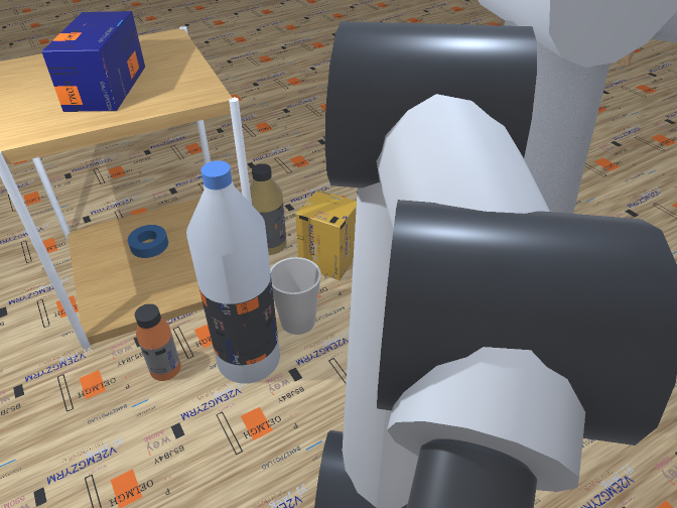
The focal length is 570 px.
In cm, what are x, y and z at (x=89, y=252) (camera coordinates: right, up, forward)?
(-41.6, 0.3, 92.3)

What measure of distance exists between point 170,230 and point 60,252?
192 mm

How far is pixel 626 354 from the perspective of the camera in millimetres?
228

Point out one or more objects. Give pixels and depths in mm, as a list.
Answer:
- cup (296,303): 759 mm
- bottle (156,343): 703 mm

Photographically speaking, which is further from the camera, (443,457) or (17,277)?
(17,277)

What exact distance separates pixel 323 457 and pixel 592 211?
2.460 feet

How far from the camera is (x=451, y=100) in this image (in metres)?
0.317

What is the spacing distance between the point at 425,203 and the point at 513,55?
0.349 feet

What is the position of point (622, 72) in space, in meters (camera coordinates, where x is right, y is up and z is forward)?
(0.699, 0.449, 1.442)

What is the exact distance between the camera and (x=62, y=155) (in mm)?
1181

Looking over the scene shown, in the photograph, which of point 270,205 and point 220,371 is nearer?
point 220,371

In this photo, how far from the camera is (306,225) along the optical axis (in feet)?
2.797

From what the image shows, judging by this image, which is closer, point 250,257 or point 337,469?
point 337,469

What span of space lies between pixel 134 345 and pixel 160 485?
0.732 ft

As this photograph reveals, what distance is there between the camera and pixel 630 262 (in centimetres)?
23.6

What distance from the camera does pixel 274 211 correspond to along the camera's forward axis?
887mm

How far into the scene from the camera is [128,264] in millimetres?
901

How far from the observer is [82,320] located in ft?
2.664
